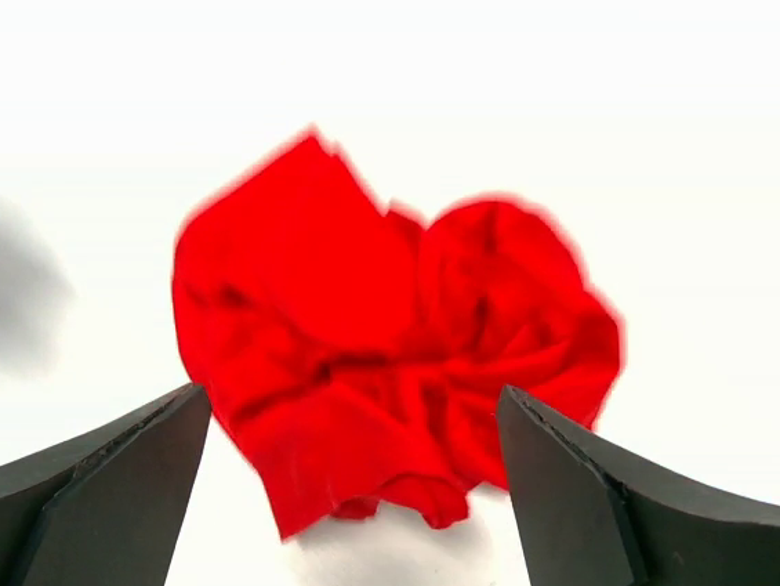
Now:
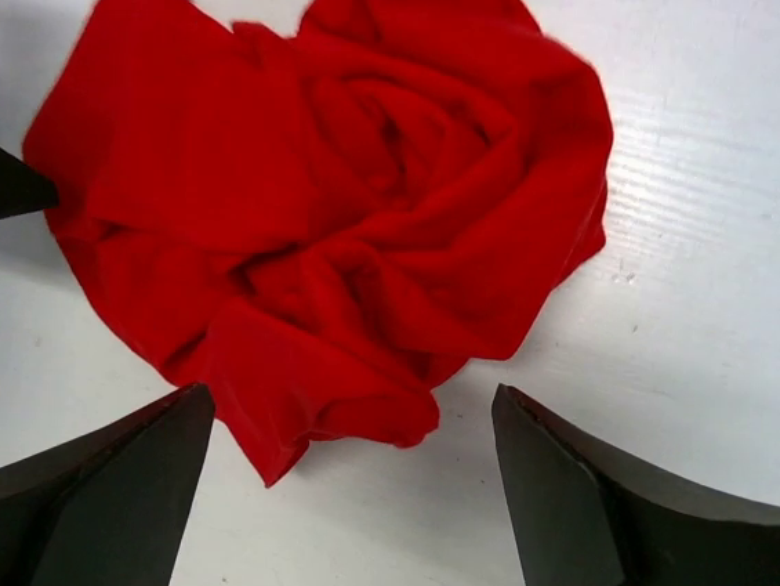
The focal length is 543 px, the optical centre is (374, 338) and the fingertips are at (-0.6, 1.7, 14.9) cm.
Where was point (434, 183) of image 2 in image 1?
[504, 353]
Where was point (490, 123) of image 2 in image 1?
[555, 330]
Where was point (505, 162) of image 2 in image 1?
[551, 359]
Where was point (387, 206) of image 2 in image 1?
[461, 356]
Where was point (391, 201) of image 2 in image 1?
[464, 353]
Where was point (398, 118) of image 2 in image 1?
[492, 301]
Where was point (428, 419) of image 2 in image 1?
[460, 511]
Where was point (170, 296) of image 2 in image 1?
[254, 365]
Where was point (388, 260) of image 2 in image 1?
[455, 393]
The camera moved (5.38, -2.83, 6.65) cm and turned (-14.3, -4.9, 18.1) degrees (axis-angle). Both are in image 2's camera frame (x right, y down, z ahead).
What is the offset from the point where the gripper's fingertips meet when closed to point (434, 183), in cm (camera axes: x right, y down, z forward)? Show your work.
In image 1: (504, 353)
Lens distortion: small
With the camera's turn undone = (504, 353) rotated by (14.3, 4.9, -18.1) degrees = (535, 164)
Parallax in x = 535 - 434 = 101 px
Pixels from centre = 535 - 374 = 161 px
Depth = (focal length * move right - pixels from centre * move ahead) / parallax = (543 * 5.38 - 161 * 6.65) / 101 = (2921.34 - 1070.65) / 101 = 1850.69 / 101 = 18.3 cm
Right of the camera = (x - centre x) * depth / focal length = (434 - 374) * 18.3 / 543 = 2.0 cm
Down from the camera = (y - centre y) * depth / focal length = (183 - 338) * 18.3 / 543 = -5.2 cm
From the fingertips = (right, down, depth) - fingertips = (2.0, -5.2, 18.3) - (-0.6, 1.7, 14.9) = (2.6, -6.9, 3.4) cm
If I closed now, would that point be between the fingertips? no
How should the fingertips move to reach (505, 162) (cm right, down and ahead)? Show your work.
In image 1: (551, 359)
Lens distortion: small
With the camera's turn undone = (551, 359) rotated by (14.3, 4.9, -18.1) degrees = (586, 154)
Parallax in x = 586 - 505 = 81 px
Pixels from centre = 586 - 374 = 212 px
Depth = (focal length * move right - pixels from centre * move ahead) / parallax = (543 * 5.38 - 212 * 6.65) / 81 = (2921.34 - 1409.8) / 81 = 1511.54 / 81 = 18.7 cm
Right of the camera = (x - centre x) * depth / focal length = (505 - 374) * 18.7 / 543 = 4.5 cm
Down from the camera = (y - centre y) * depth / focal length = (162 - 338) * 18.7 / 543 = -6.1 cm
From the fingertips = (right, down, depth) - fingertips = (4.5, -6.1, 18.7) - (-0.6, 1.7, 14.9) = (5.1, -7.8, 3.8) cm
If I closed now, would that point be between the fingertips? no
